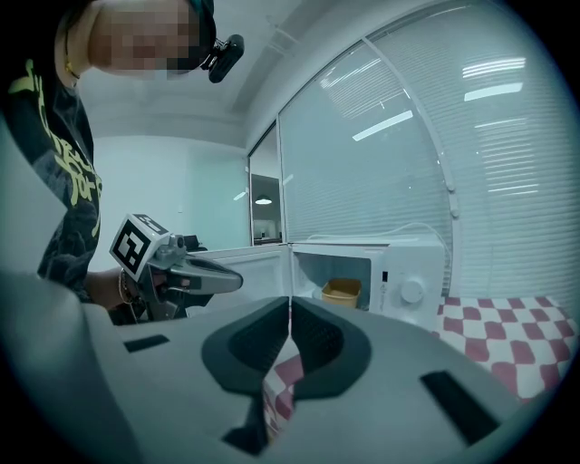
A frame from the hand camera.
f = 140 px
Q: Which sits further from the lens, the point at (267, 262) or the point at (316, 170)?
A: point at (316, 170)
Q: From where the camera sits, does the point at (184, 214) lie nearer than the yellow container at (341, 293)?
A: no
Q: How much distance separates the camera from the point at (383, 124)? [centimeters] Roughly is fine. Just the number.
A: 47
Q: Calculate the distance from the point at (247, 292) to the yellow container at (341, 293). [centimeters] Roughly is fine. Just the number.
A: 33
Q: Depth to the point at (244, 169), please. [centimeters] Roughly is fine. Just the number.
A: 204
